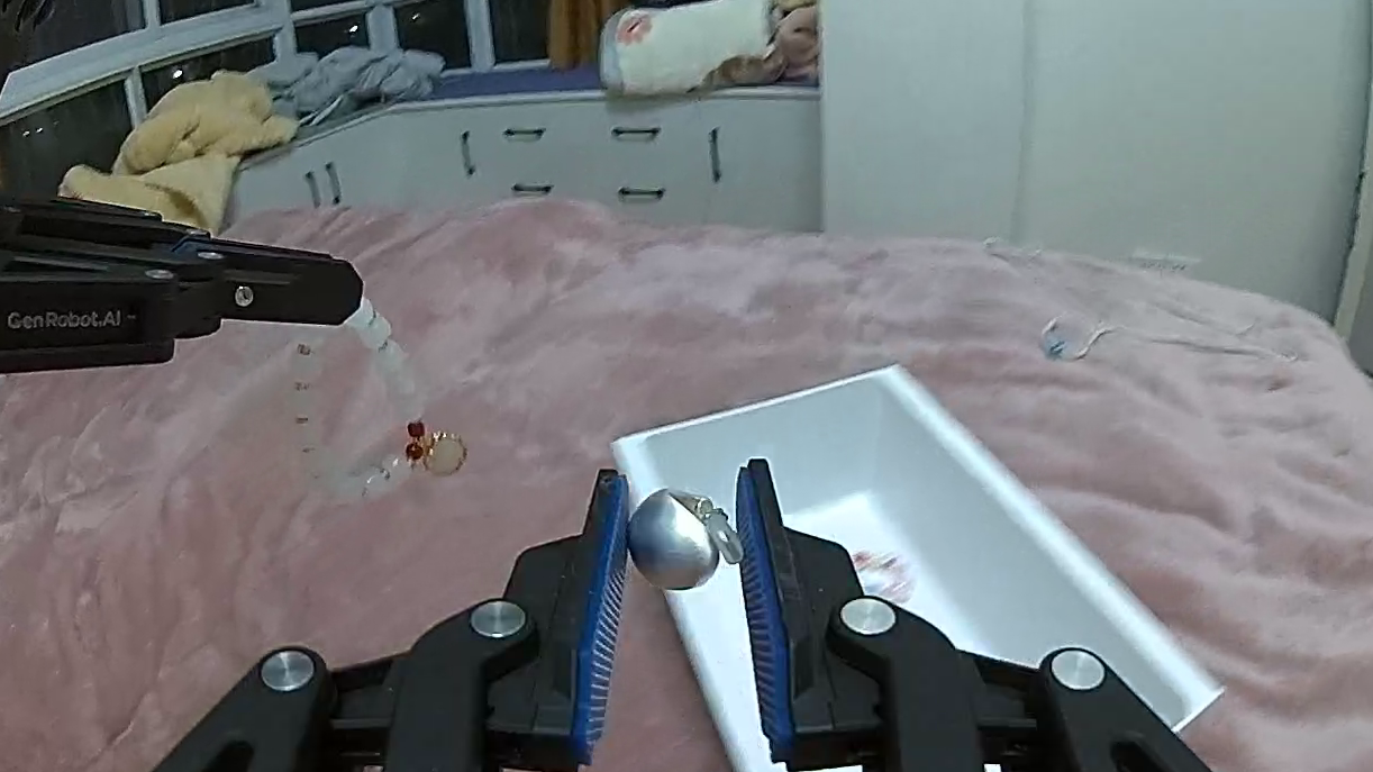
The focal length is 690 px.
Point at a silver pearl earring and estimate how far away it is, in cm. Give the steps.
Pixel: (675, 537)
Edge pixels: (653, 493), (706, 582)
Span in the image = √((706 − 653)² + (582 − 493)²) = 104 px
True span ≈ 1.8 cm
Depth = focal length × true span ÷ span in the image = 690 × 1.8 ÷ 104 = 11.9 cm
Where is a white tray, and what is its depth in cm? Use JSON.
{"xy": [1044, 541], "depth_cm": 28.4}
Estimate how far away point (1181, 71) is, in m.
1.00
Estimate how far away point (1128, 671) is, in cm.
22.2
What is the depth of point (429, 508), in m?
0.45
